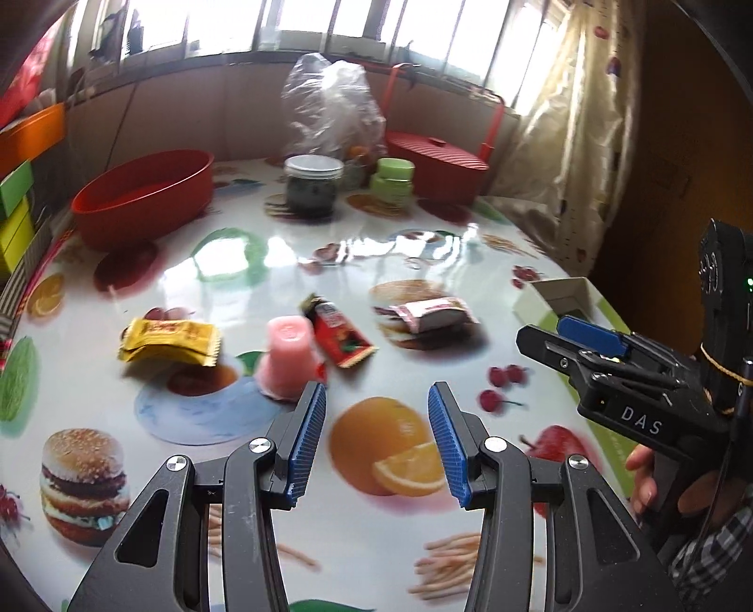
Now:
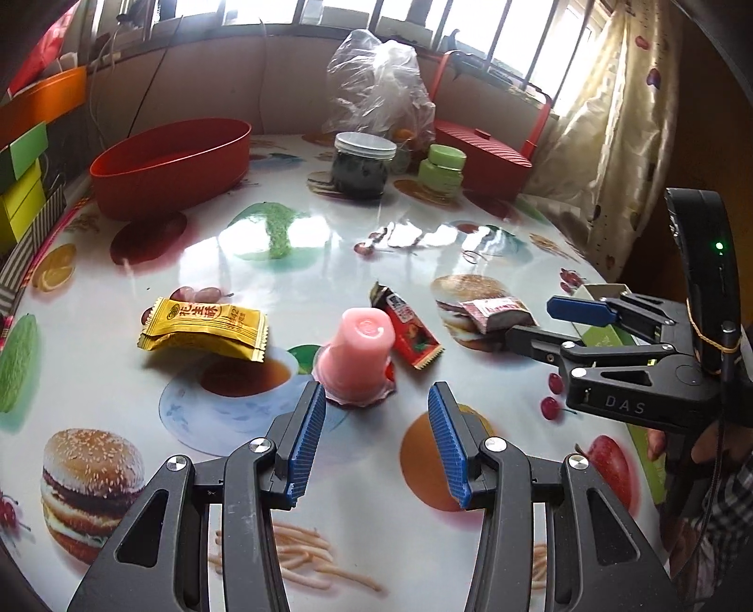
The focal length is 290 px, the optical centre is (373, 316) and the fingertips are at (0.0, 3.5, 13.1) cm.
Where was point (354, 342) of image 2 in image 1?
[277, 345]
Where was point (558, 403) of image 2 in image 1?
[499, 395]
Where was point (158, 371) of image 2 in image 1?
[134, 379]
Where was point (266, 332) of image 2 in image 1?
[218, 342]
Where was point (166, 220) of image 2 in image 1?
[140, 249]
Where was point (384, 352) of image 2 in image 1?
[305, 354]
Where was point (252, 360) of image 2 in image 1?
[204, 365]
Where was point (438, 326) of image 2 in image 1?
[372, 330]
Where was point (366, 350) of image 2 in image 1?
[287, 352]
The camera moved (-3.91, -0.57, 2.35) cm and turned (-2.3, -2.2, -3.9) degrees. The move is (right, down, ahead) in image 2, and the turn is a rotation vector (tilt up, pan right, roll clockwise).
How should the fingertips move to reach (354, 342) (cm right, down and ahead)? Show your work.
Same point in image 1: (277, 345)
Lens distortion: small
Without the rotation = (277, 345) rotated by (2.3, 2.2, 3.9) degrees = (288, 327)
Parallax in x = 288 − 354 = -66 px
Pixels from centre = 288 − 373 = -85 px
Depth = (focal length × move right − pixels from centre × move ahead) / parallax = (290 × (-3.91) − (-85) × 2.35) / (-66) = (-1133.9 − (-199.75)) / (-66) = -934.15 / (-66) = 14.2 cm
Right of the camera = (x − centre x) × depth / focal length = (354 − 373) × 14.2 / 290 = -0.9 cm
Down from the camera = (y − centre y) × depth / focal length = (342 − 316) × 14.2 / 290 = 1.3 cm
From the fingertips = (right, down, depth) − fingertips = (-0.9, 1.3, 14.2) − (0.0, 3.5, 13.1) = (-0.9, -2.2, 1.1) cm
Is that point where the fingertips would close? no
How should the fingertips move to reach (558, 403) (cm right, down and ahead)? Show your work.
Same point in image 1: (499, 395)
Lens distortion: too large to triangulate
Depth ≈ 18.3 cm
Right of the camera ≈ 14.3 cm
Down from the camera ≈ 6.8 cm
From the fingertips = (right, down, depth) − fingertips = (14.3, 6.8, 18.3) − (0.0, 3.5, 13.1) = (14.3, 3.3, 5.2) cm
Is that point where the fingertips would close? no
